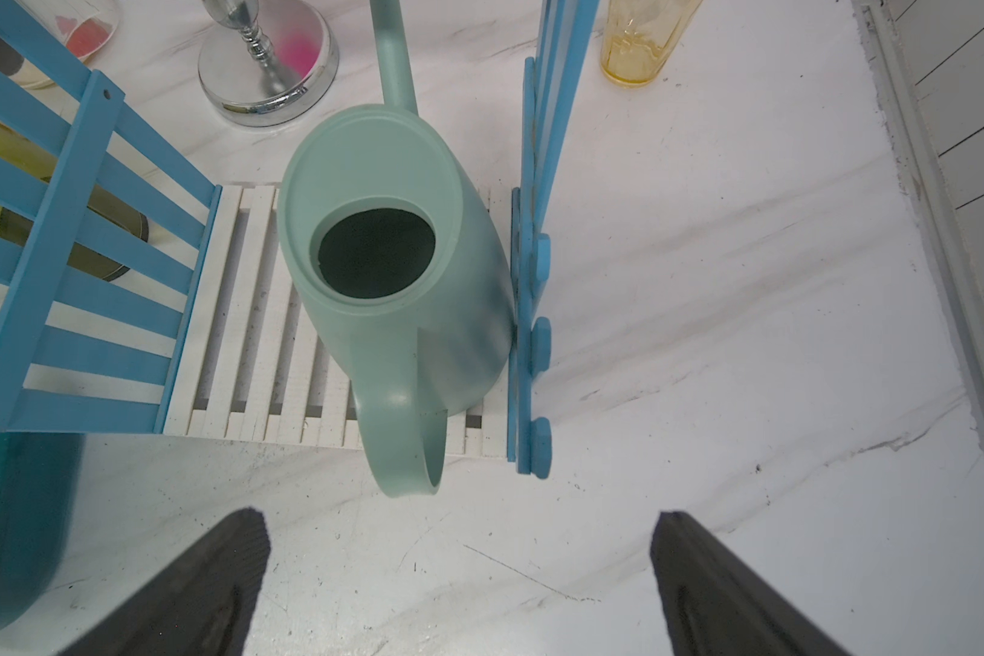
On which side, left or right, of the fingers is the mint can at x=391, y=145? Reply in plain English. -> In the photo, the mint can at x=391, y=145 is found to the left of the gripper.
Looking at the wrist camera feed, what's the up/down separation between the mint can at x=391, y=145 and the gripper's pointing line in cm? No need to be exact. Reply in plain English. -> In end-effector coordinates, the vertical delta from the gripper's pointing axis to the mint can at x=391, y=145 is 7 centimetres up.
Along the approach vector, what's the offset from the TCP to the mint can at x=391, y=145 in cm? No need to be exact. Reply in plain English. -> The forward offset of the mint can at x=391, y=145 from the gripper's fingertips along the approach axis is 12 centimetres.
